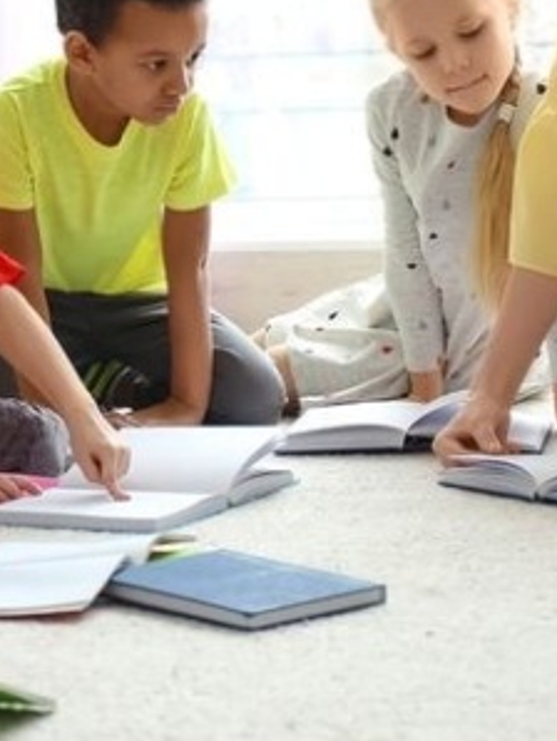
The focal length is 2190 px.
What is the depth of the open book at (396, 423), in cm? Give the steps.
Endpoints: (286, 427), (552, 425)
Physical span ≈ 28.4 cm
Apparent span = √((552 − 286)² + (427 − 425)²) = 266 px
Distance from the camera = focal length × physical span / apparent span = 2190 × 28.4 / 266 = 233.8 cm
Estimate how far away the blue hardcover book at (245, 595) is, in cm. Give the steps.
Endpoints: (106, 588), (385, 600)
Physical span ≈ 20.3 cm
Apparent span = √((385 − 106)² + (600 − 588)²) = 279 px
Distance from the camera = focal length × physical span / apparent span = 2190 × 20.3 / 279 = 159.3 cm
